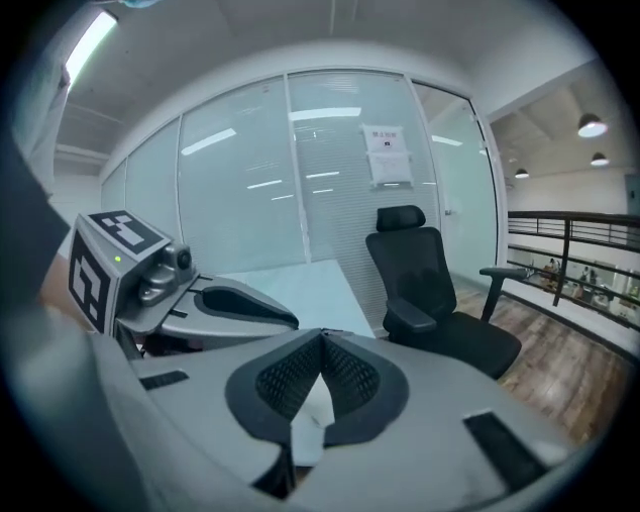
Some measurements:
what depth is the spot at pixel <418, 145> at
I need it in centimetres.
Maybe 93.1 cm.
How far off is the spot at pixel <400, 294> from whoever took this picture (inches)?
The depth is 31.1 in.
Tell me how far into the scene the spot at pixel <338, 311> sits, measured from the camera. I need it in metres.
0.425 m, roughly.
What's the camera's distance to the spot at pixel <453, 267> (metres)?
The depth is 1.232 m.
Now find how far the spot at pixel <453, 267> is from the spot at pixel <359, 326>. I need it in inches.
Somewhere around 60.2 in.
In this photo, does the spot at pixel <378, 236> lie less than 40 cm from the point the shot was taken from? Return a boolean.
False
